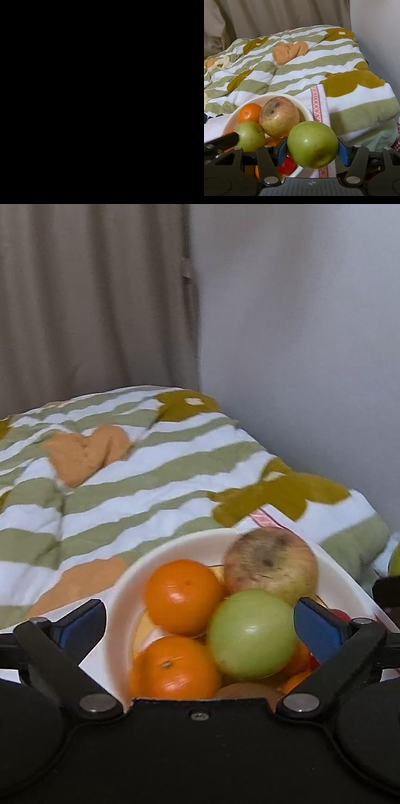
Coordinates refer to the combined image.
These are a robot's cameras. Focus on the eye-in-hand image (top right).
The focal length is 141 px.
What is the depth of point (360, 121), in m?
0.390
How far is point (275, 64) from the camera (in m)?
0.724
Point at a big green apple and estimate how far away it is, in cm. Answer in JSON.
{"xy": [312, 144], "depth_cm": 10.8}
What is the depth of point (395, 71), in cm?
62.7
